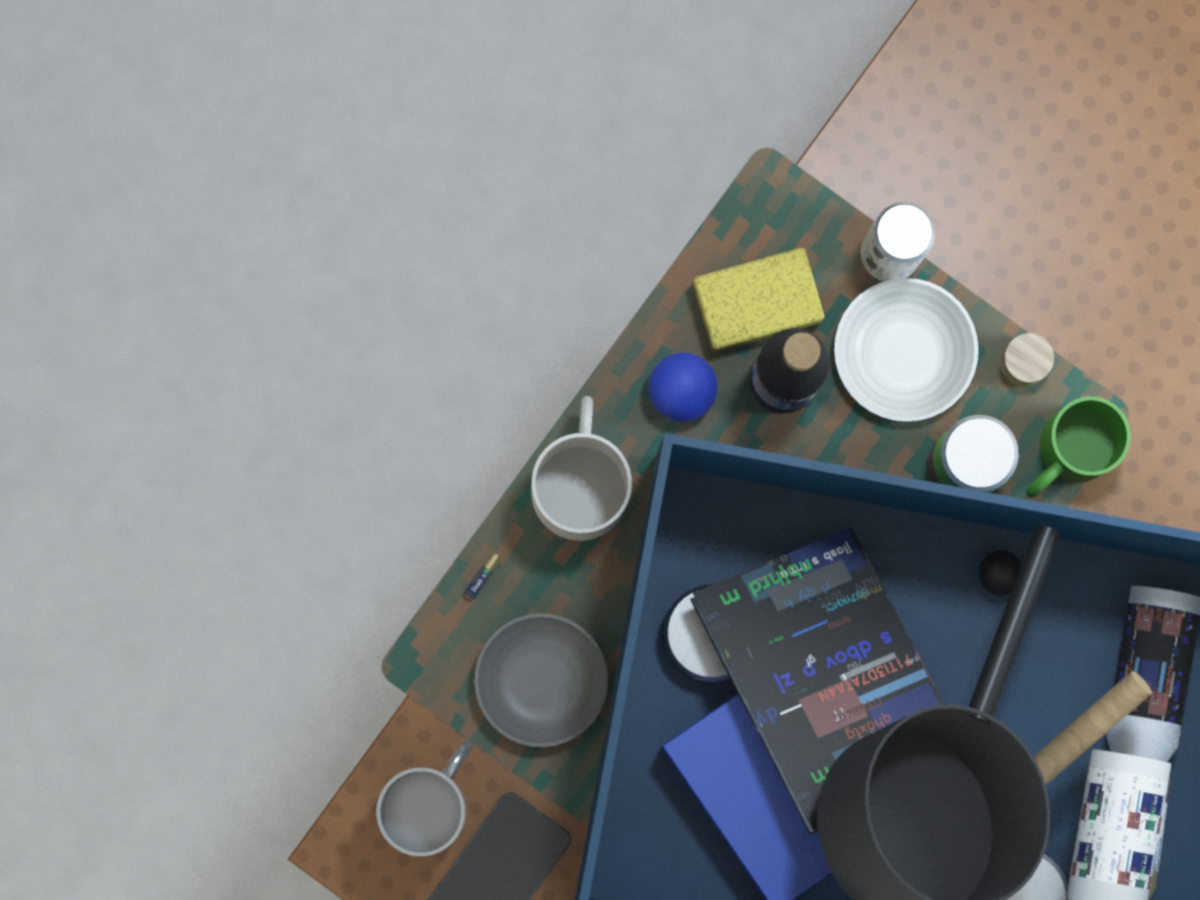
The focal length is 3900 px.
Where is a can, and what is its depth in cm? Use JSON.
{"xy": [974, 454], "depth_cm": 333.2}
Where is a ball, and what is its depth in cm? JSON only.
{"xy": [682, 387], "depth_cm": 339.3}
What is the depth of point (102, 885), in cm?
428.8
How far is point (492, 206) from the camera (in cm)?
436.3
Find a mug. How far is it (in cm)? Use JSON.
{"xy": [424, 807], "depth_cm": 341.4}
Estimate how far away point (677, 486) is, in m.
3.444
